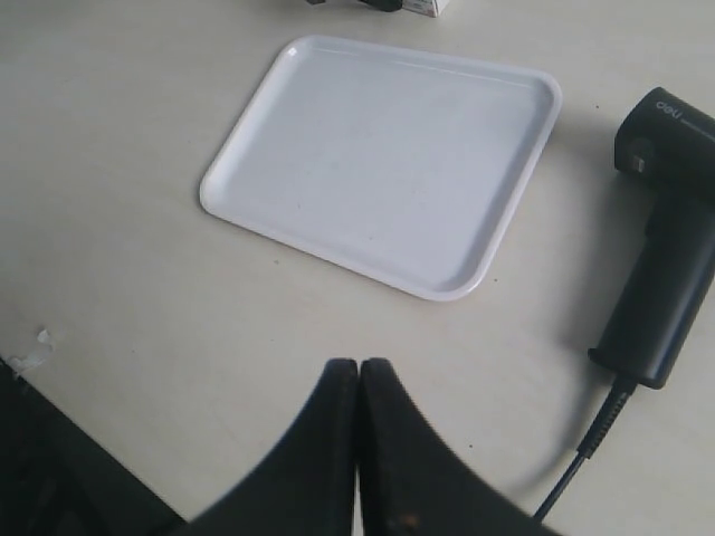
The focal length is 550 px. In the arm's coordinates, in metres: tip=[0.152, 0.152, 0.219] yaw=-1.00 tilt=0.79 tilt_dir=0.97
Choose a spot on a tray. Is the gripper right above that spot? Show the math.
Tray: at (383, 161)
Spot straight below the gripper: (498, 435)
Gap right in the image: about -0.073 m
Gap up in the image: about 0.206 m
Image right, in the arm's axes = (cos(yaw), sin(yaw)) = (cos(-1.00), sin(-1.00)) = (0.540, -0.841)
Image up, in the arm's axes = (-sin(yaw), cos(yaw)) = (0.841, 0.540)
Move = gap right * image right + gap up * image up = -0.073 * (0.540, -0.841) + 0.206 * (0.841, 0.540) = (0.134, 0.173) m
Target = tip + move = (0.152, 0.152) + (0.134, 0.173) = (0.286, 0.325) m
Distance to move = sqrt(0.134^2 + 0.173^2) = 0.219 m
Lined up (within 0.02 m)? 0.219 >= 0.02, so no
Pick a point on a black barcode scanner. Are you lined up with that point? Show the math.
Black barcode scanner: at (666, 139)
Spot straight below the gripper: (498, 435)
Gap right in the image: about 0.108 m
Gap up in the image: about 0.152 m
Image right, in the arm's axes = (cos(yaw), sin(yaw)) = (cos(-1.00), sin(-1.00)) = (0.540, -0.841)
Image up, in the arm's axes = (-sin(yaw), cos(yaw)) = (0.841, 0.540)
Move = gap right * image right + gap up * image up = 0.108 * (0.540, -0.841) + 0.152 * (0.841, 0.540) = (0.186, -0.009) m
Target = tip + move = (0.152, 0.152) + (0.186, -0.009) = (0.338, 0.143) m
Distance to move = sqrt(0.186^2 + (-0.009)^2) = 0.186 m
Lined up (within 0.02 m)? 0.186 >= 0.02, so no
